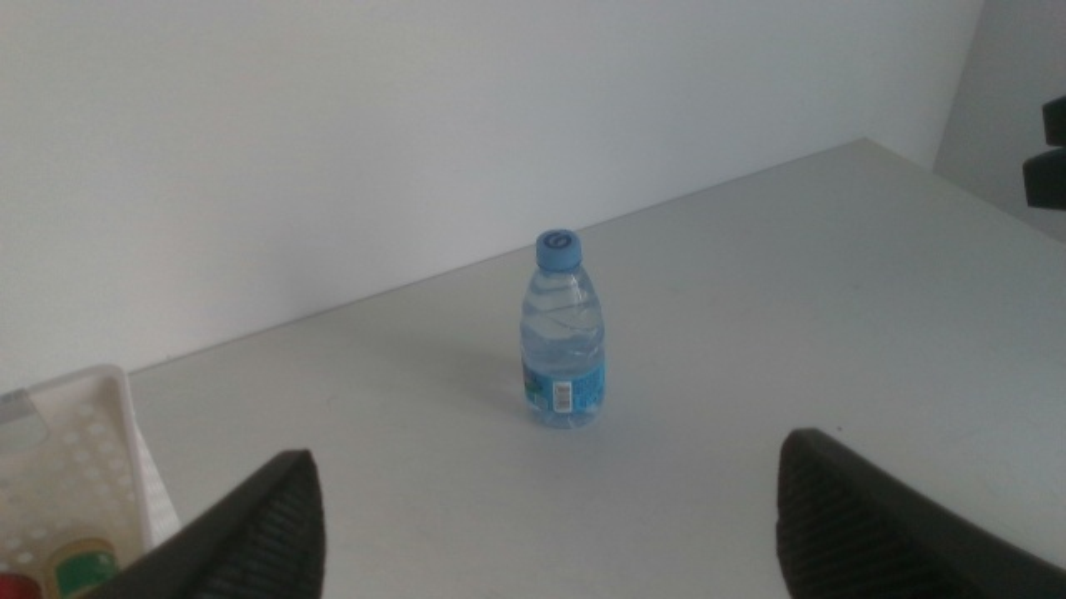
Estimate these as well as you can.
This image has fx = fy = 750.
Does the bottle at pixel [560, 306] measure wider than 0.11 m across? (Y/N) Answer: N
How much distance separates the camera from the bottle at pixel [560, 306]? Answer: 0.530 m
